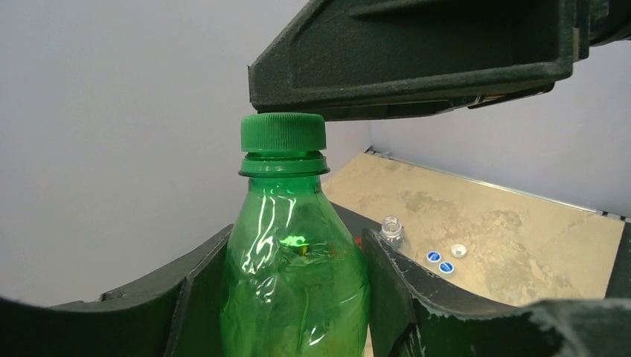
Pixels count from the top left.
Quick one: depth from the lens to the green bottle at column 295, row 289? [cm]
About 9.6 centimeters.
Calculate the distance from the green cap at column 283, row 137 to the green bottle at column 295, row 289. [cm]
Around 4.7 centimeters, point to point.
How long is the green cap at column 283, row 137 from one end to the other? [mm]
I'd say 28 millimeters.
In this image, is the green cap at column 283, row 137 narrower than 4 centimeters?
yes
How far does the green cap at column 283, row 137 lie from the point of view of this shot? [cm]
It's 10.2 centimeters away.
